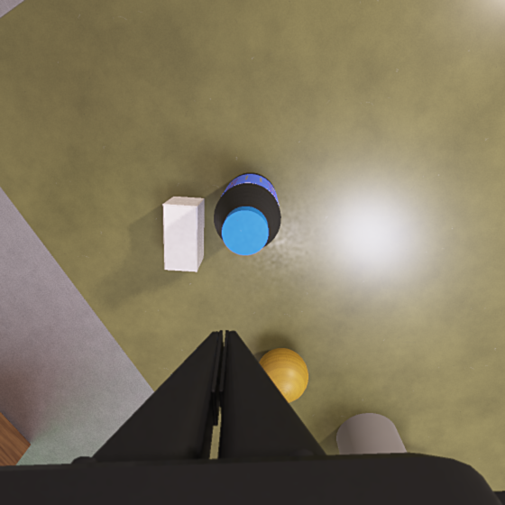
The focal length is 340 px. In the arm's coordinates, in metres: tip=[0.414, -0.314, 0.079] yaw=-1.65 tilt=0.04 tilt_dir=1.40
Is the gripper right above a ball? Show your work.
Ball: pixel (286, 371)
Spot straight below the gripper: (241, 249)
Offset right in the picture ≈ 0.037 m
Offset up in the picture ≈ -0.159 m
Picture right, in the arm's axes = (cos(yaw), sin(yaw)) = (cos(-1.65), sin(-1.65)) = (-0.079, -0.997)
Picture up, in the arm's axes = (-sin(yaw), cos(yaw)) = (0.997, -0.079)
Move = offset right × picture right + offset up × picture up = 0.037 × (-0.079, -0.997) + (-0.159) × (0.997, -0.079) = (-0.161, -0.024) m
Target = tip + move = (0.414, -0.314) + (-0.161, -0.024) = (0.253, -0.338) m
Distance to move = √((-0.161)² + (-0.024)²) = 0.163 m
Lined up (within 0.02 m)? 0.163 ≥ 0.02, so no
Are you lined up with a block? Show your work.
Block: pixel (183, 233)
Spot straight below the gripper: (241, 249)
Offset right in the picture ≈ -0.057 m
Offset up in the picture ≈ -0.013 m, ignoring height (the point only appears above the landing spot because of the viewpoint)
Picture right, in the arm's axes = (cos(yaw), sin(yaw)) = (cos(-1.65), sin(-1.65)) = (-0.079, -0.997)
Picture up, in the arm's axes = (-sin(yaw), cos(yaw)) = (0.997, -0.079)
Move = offset right × picture right + offset up × picture up = -0.057 × (-0.079, -0.997) + (-0.013) × (0.997, -0.079) = (-0.008, 0.058) m
Target = tip + move = (0.414, -0.314) + (-0.008, 0.058) = (0.406, -0.256) m
Distance to move = √((-0.008)² + 0.058²) = 0.059 m
Lined up (within 0.02 m)? 0.059 ≥ 0.02, so no
